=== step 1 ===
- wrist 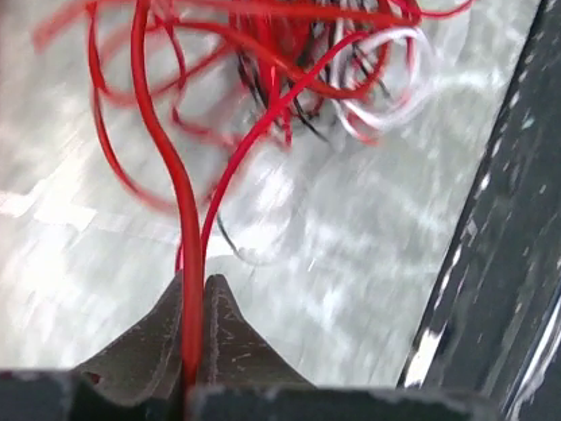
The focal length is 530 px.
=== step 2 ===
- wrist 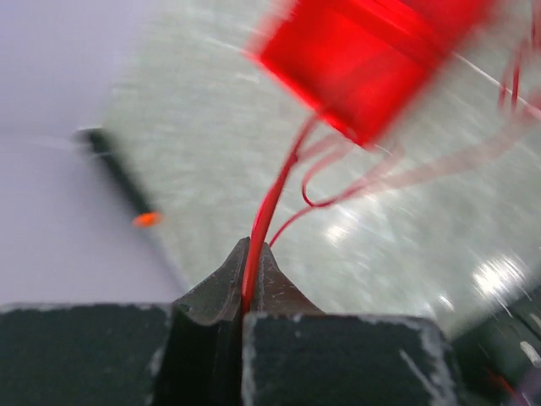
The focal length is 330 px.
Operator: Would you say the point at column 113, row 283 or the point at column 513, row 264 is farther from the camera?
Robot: the point at column 113, row 283
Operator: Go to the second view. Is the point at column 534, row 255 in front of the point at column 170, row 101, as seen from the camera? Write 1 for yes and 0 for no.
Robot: 1
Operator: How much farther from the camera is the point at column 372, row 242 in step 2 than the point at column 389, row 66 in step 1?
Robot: 18.0 cm
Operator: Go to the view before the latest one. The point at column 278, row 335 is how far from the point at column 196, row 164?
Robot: 9.4 cm
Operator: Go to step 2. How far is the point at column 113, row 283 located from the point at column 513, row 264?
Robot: 54.1 cm
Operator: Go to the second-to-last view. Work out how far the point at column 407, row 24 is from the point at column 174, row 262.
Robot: 14.3 cm
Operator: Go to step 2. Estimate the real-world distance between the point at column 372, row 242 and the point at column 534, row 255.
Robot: 16.2 cm
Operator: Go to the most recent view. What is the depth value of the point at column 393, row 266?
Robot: 40.2 cm
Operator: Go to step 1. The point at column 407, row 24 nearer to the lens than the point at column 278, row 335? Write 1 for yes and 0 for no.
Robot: 1
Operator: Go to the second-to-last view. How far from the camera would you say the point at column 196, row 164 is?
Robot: 22.9 cm
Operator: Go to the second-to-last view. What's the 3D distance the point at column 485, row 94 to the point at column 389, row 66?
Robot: 4.8 cm
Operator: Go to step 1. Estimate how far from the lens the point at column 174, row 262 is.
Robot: 23.9 cm
